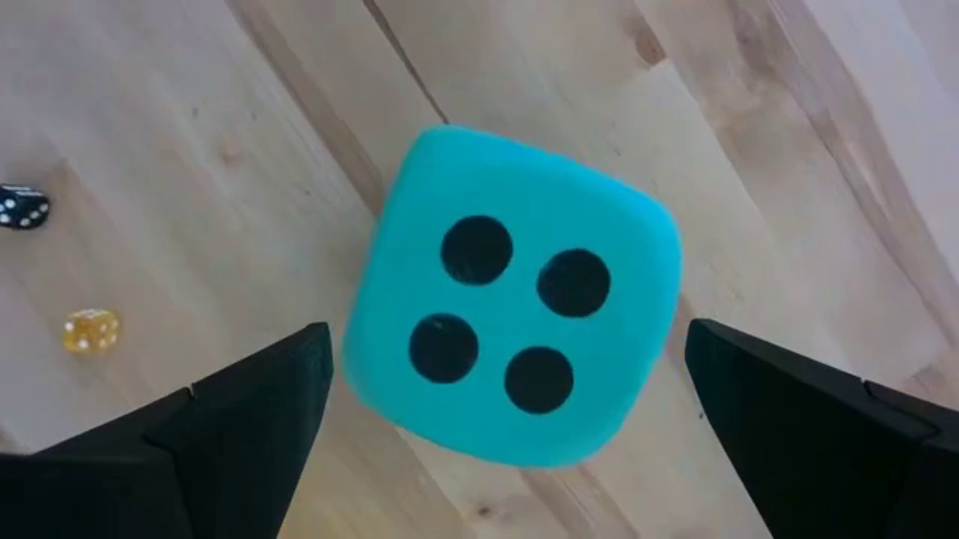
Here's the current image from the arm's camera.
If the gripper slid straight sideways into the soft orange-red die @ (92, 328), which side of the soft orange-red die @ (92, 328), as the camera sees it, would take the hit, left or right?
right
A laser rangefinder at the camera fires one pulse that strikes both the teal die @ (517, 297) and the soft orange-red die @ (92, 328). Does the reflection off the teal die @ (517, 297) come back earlier?
yes
If the robot pushed the teal die @ (517, 297) sideways toward the soft orange-red die @ (92, 328), would it push to the right or left, as seen by the camera?
left
Using a camera frame where z increases straight out from the lens, is the z value of the teal die @ (517, 297) smaller than that of the soft orange-red die @ (92, 328)?
yes
